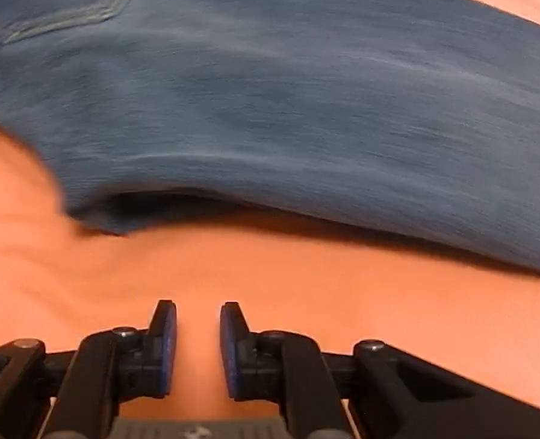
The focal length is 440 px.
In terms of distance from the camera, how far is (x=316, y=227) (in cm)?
18.3

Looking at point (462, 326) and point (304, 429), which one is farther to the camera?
point (462, 326)

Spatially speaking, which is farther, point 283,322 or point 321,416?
point 283,322

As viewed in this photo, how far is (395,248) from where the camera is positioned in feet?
0.581

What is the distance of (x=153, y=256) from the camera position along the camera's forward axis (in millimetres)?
175

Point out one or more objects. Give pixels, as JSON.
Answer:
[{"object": "jeans", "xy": [266, 70]}]

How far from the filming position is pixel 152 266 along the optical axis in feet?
0.567

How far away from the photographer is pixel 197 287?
16.7 cm

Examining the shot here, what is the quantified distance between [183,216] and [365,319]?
85 millimetres

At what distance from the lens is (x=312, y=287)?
165 mm

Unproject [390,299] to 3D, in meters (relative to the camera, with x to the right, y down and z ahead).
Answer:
(0.046, 0.030, 0.163)

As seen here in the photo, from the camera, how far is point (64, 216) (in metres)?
0.184

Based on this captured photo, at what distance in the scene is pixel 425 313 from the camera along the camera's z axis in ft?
0.523

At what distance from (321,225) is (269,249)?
2.5 centimetres

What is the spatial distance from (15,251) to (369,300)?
15.0 centimetres

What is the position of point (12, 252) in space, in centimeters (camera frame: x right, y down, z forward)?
(-11.3, 1.5, 17.4)

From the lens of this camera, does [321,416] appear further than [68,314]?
No

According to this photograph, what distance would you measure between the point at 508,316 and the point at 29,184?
223 millimetres
